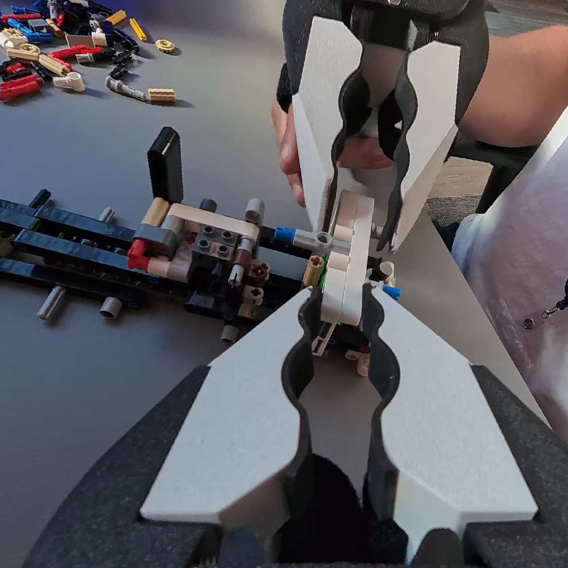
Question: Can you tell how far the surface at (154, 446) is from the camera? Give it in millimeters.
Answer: Approximately 76 millimetres

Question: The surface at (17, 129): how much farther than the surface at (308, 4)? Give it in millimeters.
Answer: Approximately 71 millimetres

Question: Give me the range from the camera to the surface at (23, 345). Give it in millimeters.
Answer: Approximately 187 millimetres

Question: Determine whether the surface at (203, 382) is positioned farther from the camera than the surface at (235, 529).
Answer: Yes

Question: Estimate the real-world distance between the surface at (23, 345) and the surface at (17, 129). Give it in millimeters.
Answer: Approximately 143 millimetres

